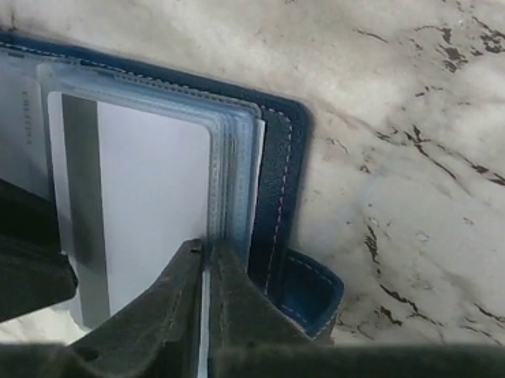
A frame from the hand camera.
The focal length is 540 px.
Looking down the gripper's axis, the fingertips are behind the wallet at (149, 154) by 2.0 centimeters.
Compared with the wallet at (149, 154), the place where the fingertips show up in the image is lower.
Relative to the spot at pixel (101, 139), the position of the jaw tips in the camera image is lower.
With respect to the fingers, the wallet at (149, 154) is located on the left.
